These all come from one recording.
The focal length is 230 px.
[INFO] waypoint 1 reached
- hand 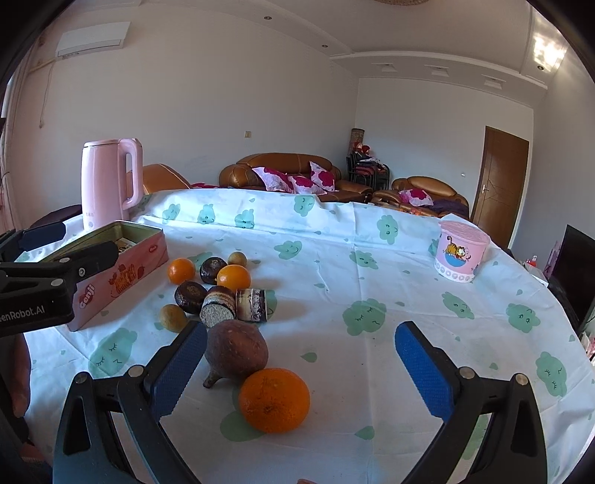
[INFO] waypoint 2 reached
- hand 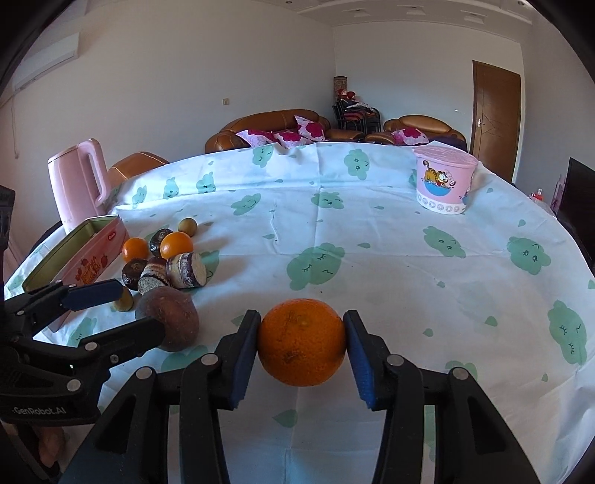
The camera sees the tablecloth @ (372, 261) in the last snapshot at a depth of 209 mm.
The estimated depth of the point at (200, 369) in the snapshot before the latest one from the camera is 157 mm.
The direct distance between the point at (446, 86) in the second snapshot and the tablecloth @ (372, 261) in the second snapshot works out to 4206 mm.
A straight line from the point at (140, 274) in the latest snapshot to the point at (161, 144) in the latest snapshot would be 2434 mm long.
